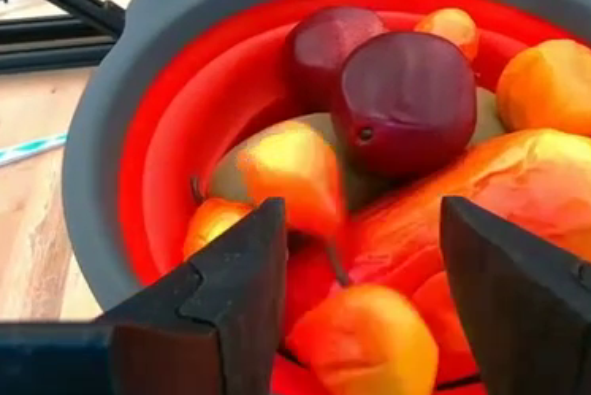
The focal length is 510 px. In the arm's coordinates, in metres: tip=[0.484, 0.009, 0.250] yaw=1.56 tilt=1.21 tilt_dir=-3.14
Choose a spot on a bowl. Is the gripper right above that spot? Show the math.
Bowl: at (135, 80)
Spot straight below the gripper: (359, 284)
Offset right in the picture ≈ -0.071 m
Offset up in the picture ≈ 0.068 m
Picture right, in the arm's axes = (cos(yaw), sin(yaw)) = (cos(1.56), sin(1.56)) = (0.011, 1.000)
Picture up, in the arm's axes = (-sin(yaw), cos(yaw)) = (-1.000, 0.011)
Move = offset right × picture right + offset up × picture up = -0.071 × (0.011, 1.000) + 0.068 × (-1.000, 0.011) = (-0.069, -0.070) m
Target = tip + move = (0.484, 0.009) + (-0.069, -0.070) = (0.415, -0.061) m
Length of the move = √((-0.069)² + (-0.070)²) = 0.098 m
Lined up (within 0.02 m)? 0.098 ≥ 0.02, so no
